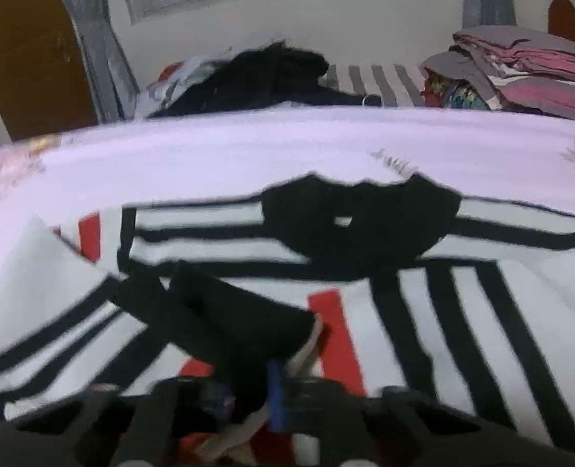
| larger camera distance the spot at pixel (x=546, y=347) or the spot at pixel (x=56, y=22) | the spot at pixel (x=56, y=22) |
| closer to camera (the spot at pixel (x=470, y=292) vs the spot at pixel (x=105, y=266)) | the spot at pixel (x=470, y=292) |
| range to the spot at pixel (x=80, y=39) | 154.0 cm |
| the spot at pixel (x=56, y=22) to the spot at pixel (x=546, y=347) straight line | 229.1 cm |
